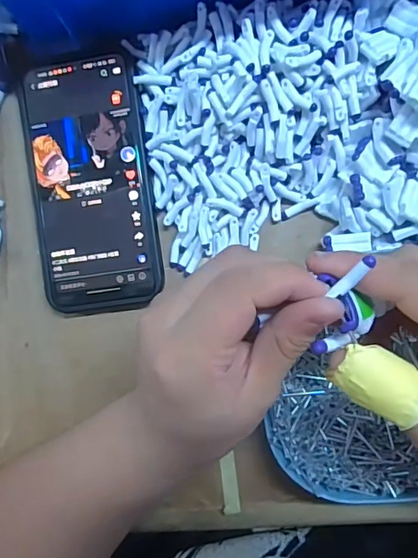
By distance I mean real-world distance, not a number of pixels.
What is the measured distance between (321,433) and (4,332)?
0.220 metres

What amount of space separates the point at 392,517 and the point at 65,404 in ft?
0.754

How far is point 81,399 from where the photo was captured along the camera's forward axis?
32.7 cm

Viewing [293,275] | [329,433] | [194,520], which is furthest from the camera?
[194,520]

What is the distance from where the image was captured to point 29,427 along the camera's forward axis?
0.325m

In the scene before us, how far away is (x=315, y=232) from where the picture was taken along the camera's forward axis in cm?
31.2

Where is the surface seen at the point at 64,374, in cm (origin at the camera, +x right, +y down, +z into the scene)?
(-10.0, 6.7, 32.6)

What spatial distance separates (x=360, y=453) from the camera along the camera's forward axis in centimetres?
28.0

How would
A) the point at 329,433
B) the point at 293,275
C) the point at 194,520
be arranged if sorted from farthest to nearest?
the point at 194,520 > the point at 329,433 > the point at 293,275

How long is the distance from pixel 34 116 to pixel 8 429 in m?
0.212

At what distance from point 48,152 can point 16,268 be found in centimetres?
8.0

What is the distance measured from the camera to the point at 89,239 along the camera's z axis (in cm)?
31.5

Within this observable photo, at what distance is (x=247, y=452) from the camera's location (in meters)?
0.312

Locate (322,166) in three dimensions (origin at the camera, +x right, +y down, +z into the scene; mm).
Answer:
(69, -67, 302)

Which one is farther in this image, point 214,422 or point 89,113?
point 89,113

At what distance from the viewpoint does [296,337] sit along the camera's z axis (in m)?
0.194

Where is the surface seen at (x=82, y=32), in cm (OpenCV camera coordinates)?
(-8.0, -15.3, 31.5)

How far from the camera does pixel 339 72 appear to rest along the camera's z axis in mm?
283

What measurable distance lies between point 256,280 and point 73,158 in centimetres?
19.0

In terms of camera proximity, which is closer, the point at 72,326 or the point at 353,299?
the point at 353,299

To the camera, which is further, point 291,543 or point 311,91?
point 291,543

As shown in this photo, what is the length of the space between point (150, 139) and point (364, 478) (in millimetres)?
243

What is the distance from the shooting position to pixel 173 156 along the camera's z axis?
0.306 meters
